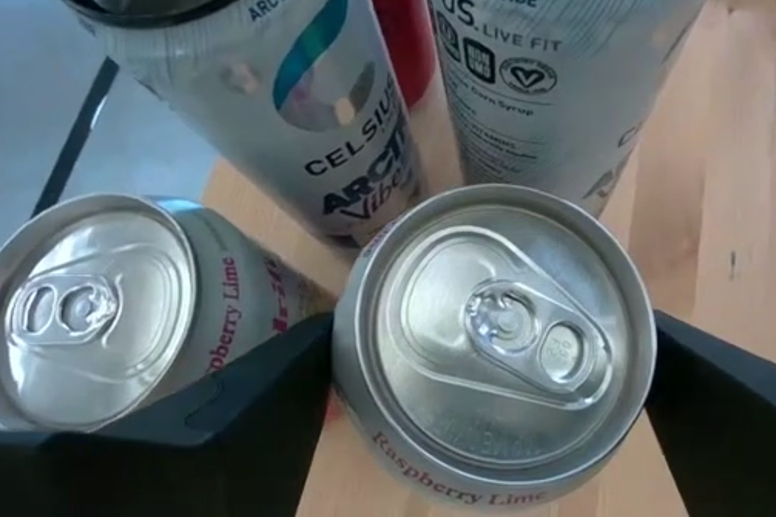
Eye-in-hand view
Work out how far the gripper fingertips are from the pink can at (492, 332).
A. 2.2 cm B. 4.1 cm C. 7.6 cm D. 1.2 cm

A

